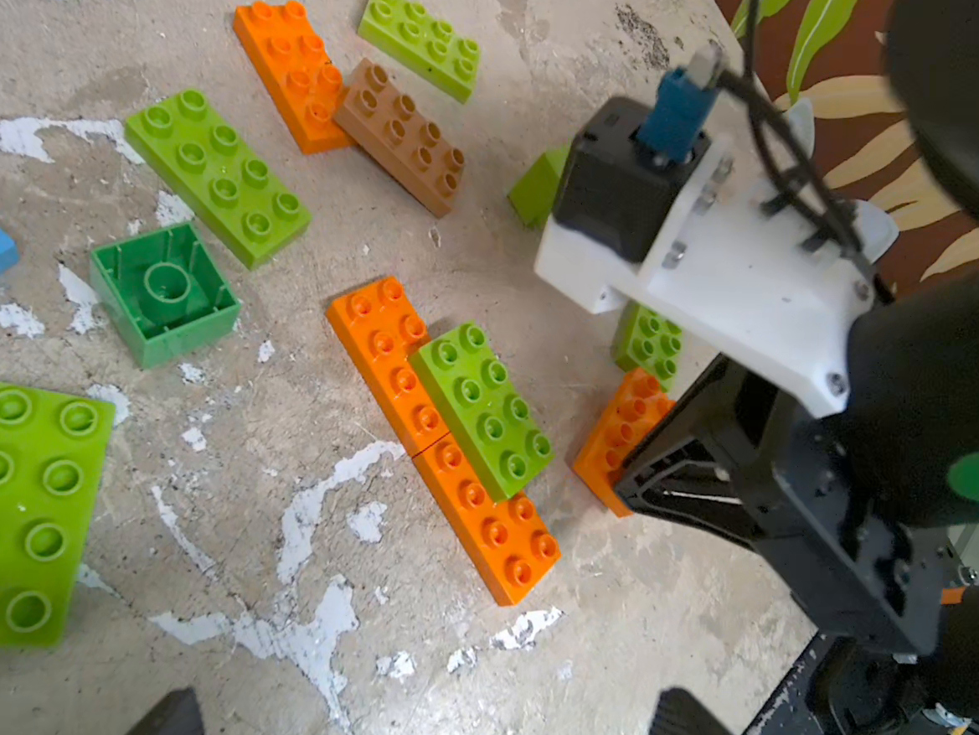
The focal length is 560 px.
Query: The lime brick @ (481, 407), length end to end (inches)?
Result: 2.4
